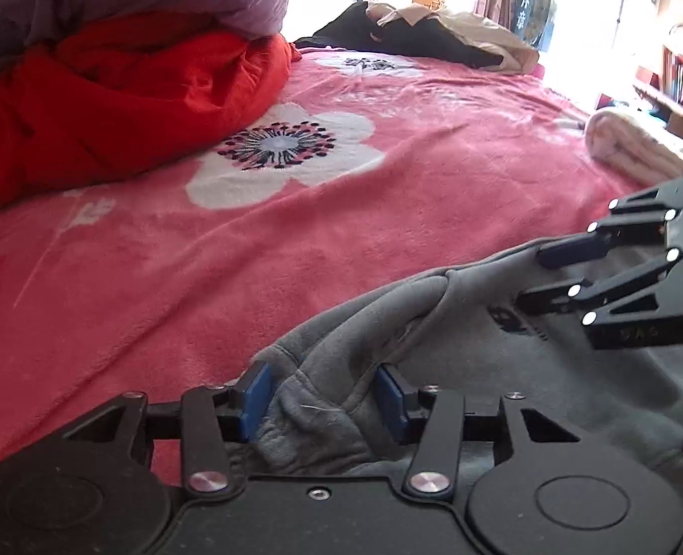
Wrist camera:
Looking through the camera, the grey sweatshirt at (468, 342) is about 17 cm away.
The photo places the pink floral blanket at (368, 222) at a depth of 25 cm.
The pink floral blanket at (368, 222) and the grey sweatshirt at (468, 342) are 11 cm apart.
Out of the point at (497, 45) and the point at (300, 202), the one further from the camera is the point at (497, 45).
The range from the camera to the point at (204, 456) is 7 cm.
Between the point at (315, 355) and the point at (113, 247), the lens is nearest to the point at (315, 355).
